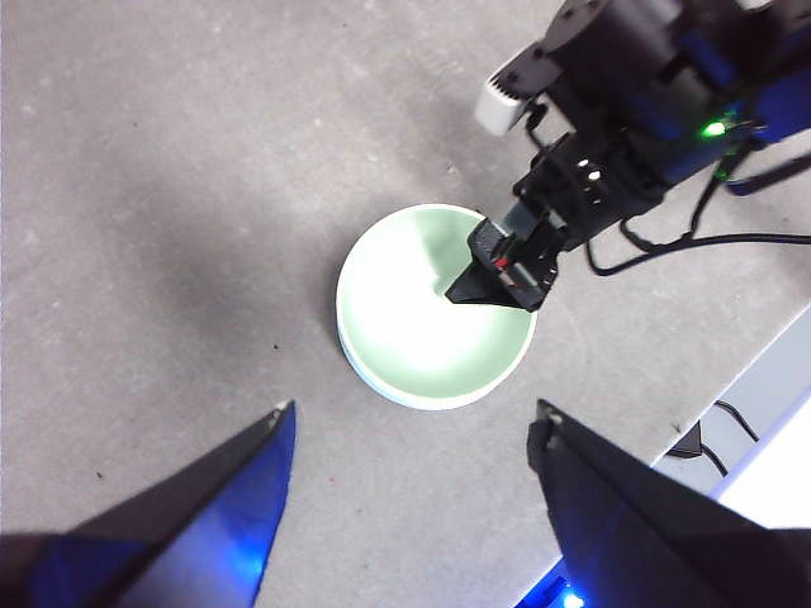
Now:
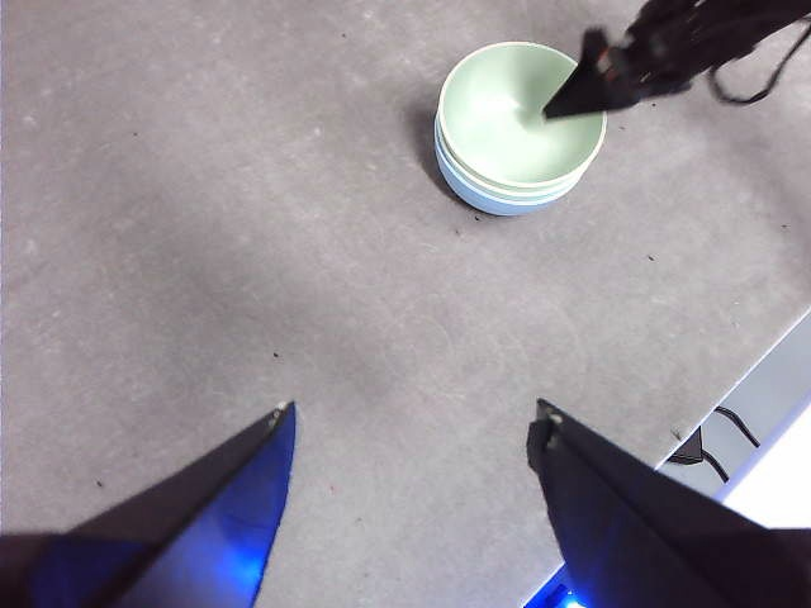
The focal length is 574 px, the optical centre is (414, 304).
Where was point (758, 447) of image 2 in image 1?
[757, 442]
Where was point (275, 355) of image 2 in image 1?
[275, 346]
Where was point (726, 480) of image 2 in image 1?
[725, 475]
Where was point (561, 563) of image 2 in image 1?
[560, 556]
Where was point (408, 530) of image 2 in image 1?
[408, 521]
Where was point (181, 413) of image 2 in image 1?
[181, 404]
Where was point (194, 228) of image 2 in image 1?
[194, 219]
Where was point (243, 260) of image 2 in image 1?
[244, 251]
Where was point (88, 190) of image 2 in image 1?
[87, 180]
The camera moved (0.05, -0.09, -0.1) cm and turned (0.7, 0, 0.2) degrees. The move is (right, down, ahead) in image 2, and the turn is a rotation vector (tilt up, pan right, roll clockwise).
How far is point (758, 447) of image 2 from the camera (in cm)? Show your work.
In image 1: (757, 442)
Lens distortion: small
Without the rotation = (757, 442) rotated by (-0.7, 0, -0.2) degrees = (759, 448)
Parallax in x = 759 - 758 = 1 px, too small to triangulate
Estimated depth: about 51.0 cm
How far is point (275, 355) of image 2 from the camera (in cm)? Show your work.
In image 1: (275, 346)
Lens distortion: small
Without the rotation = (275, 346) rotated by (-0.7, 0, -0.2) degrees = (275, 354)
Parallax in y = 354 - 355 = -1 px, too small to triangulate
Estimated depth: about 45.7 cm
